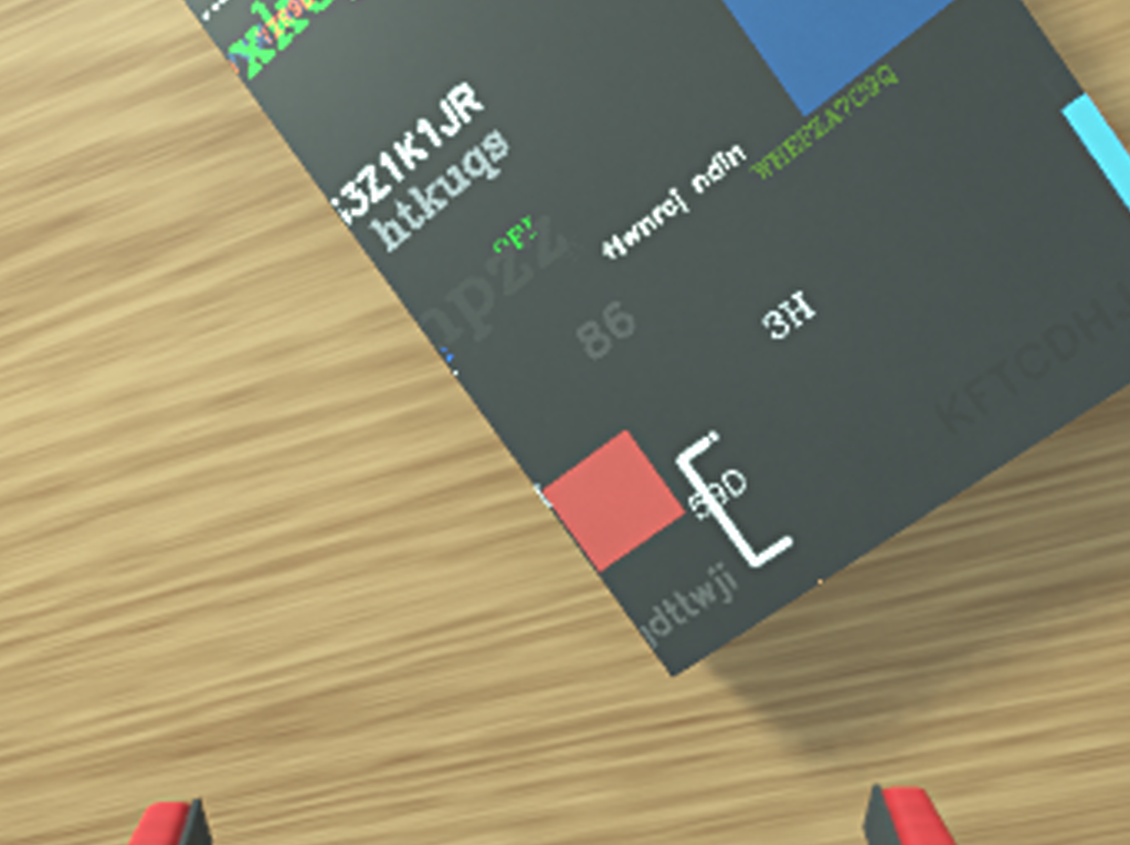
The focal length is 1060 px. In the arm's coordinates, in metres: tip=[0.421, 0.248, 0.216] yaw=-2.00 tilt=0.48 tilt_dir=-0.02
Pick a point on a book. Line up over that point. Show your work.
Book: at (717, 223)
Going straight down, the gripper lands at: (642, 595)
Error right in the image: about 0.019 m
Error up in the image: about 0.084 m
Image right, in the arm's axes = (cos(yaw), sin(yaw)) = (cos(-2.00), sin(-2.00)) = (-0.416, -0.909)
Image up, in the arm's axes = (-sin(yaw), cos(yaw)) = (0.909, -0.416)
Move = error right * image right + error up * image up = 0.019 * (-0.416, -0.909) + 0.084 * (0.909, -0.416) = (0.068, -0.052) m
Target = tip + move = (0.421, 0.248) + (0.068, -0.052) = (0.489, 0.196) m
Length of the move = sqrt(0.068^2 + (-0.052)^2) = 0.086 m
Lined up already (within 0.02 m)? 0.086 >= 0.02, so no
